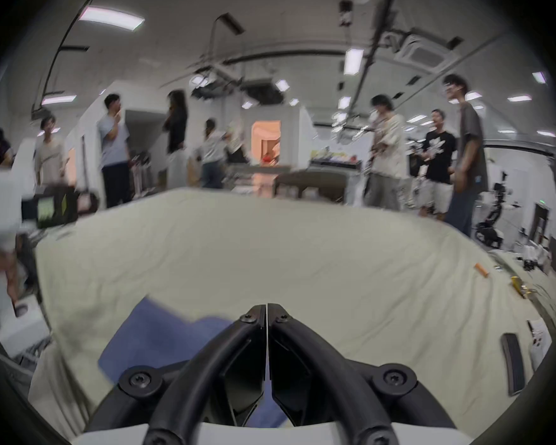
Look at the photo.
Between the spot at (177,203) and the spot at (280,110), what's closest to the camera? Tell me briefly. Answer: It looks like the spot at (177,203) is nearer.
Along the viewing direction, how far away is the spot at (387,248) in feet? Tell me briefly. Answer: I'd estimate 1.6 ft.
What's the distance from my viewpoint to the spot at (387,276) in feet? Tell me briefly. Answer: It's about 1.2 ft away.
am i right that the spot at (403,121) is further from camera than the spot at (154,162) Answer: Nope
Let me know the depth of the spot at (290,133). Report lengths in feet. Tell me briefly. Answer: The camera is 21.2 ft from the spot at (290,133).
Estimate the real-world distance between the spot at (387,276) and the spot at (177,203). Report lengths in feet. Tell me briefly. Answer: It's about 3.2 ft.
